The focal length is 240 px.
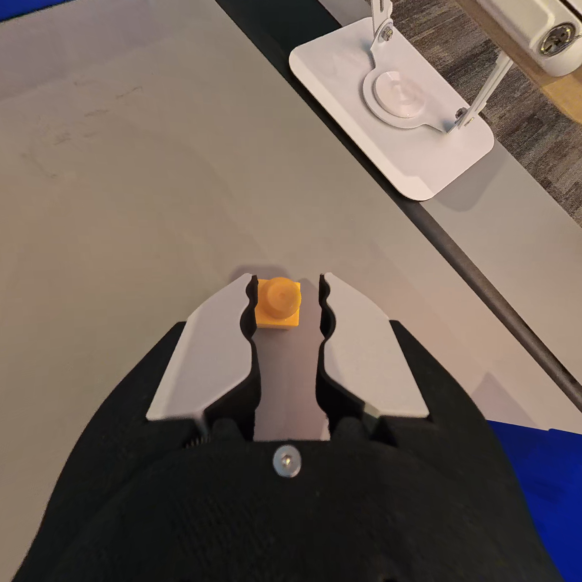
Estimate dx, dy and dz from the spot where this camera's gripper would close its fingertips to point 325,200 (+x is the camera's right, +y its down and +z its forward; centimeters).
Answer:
(3.5, -8.2, 9.4)

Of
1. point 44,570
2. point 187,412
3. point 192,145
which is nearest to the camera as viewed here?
point 44,570

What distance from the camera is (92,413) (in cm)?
16.9

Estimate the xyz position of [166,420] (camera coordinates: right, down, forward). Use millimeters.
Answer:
(-31, 33, 62)

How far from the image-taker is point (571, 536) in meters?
0.11

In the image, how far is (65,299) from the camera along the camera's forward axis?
0.18 meters

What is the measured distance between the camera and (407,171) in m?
0.26

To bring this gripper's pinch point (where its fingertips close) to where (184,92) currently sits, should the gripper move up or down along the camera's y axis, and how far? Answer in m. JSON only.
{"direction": "up", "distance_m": 0.189}

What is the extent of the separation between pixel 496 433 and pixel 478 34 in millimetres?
2492

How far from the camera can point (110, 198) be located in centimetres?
20.5

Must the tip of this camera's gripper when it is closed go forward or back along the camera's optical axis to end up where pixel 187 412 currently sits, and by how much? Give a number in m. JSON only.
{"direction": "back", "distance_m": 0.082}

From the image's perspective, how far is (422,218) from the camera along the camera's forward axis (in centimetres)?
25.4

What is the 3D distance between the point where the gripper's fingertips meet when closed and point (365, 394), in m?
0.09

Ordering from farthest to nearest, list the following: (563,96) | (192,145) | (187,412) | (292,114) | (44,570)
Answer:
(292,114), (192,145), (563,96), (187,412), (44,570)

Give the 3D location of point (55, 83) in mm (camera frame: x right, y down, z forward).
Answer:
(-213, -187, 220)

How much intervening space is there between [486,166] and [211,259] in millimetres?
329

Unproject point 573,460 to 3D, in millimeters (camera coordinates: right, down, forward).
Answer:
(161, 97, 140)

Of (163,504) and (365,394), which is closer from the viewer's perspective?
(163,504)

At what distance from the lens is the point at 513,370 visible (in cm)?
23.0

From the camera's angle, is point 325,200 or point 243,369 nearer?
point 243,369

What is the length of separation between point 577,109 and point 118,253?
0.31 meters

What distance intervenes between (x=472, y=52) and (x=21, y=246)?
2390 mm

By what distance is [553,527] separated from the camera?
12.2cm

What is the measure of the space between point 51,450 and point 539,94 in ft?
8.43

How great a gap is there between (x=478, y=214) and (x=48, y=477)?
0.43m

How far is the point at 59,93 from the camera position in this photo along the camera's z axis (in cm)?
21.9

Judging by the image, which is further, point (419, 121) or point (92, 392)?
point (419, 121)
